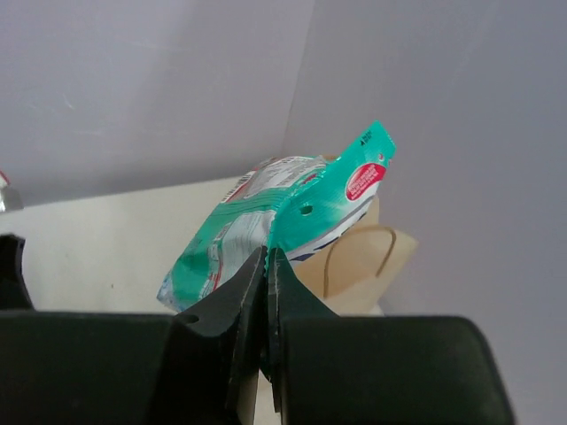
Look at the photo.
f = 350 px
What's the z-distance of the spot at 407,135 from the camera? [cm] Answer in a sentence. The camera's distance to the spot at 407,135 comes out to 58.7cm.
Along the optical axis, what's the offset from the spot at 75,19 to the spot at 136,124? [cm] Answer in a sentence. Relative to the spot at 75,19, the spot at 136,124 is further back by 18.0cm.
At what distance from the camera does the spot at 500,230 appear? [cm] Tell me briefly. The spot at 500,230 lies at roughly 47.1cm from the camera.
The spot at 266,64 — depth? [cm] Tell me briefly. Measured from the camera, the spot at 266,64 is 79.1cm away.
